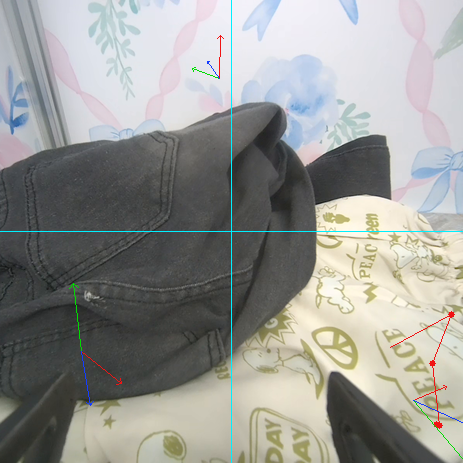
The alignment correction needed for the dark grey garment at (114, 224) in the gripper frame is 2.5 inches left and 0.3 inches up.
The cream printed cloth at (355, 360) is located 5.3 inches from the end effector's fingertips.
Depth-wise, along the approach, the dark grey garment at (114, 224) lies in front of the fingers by 4.8 inches.
